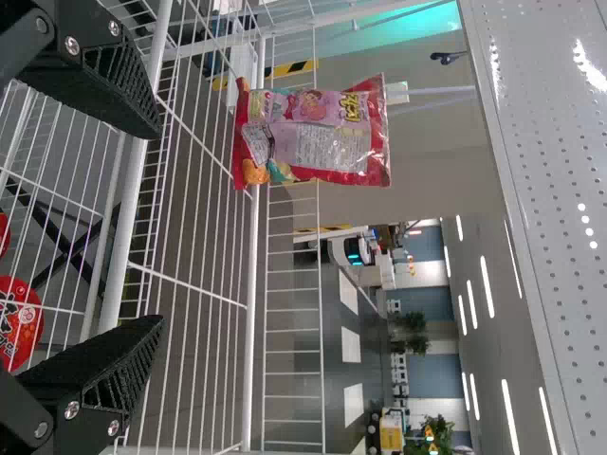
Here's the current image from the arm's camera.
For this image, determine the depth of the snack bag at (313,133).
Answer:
Around 48.7 cm
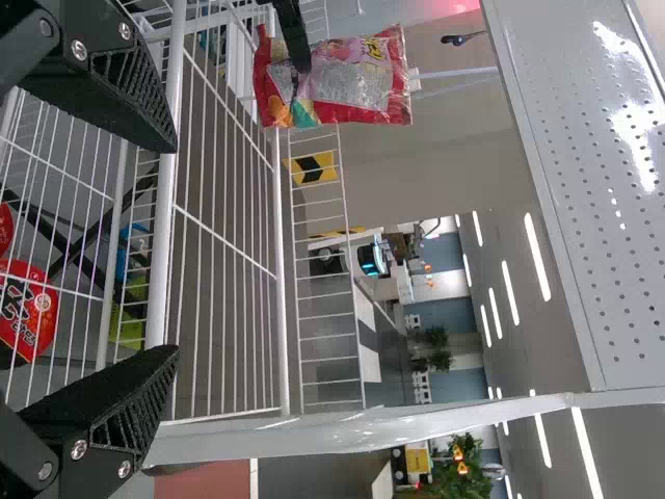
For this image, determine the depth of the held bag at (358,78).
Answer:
Around 53.5 cm
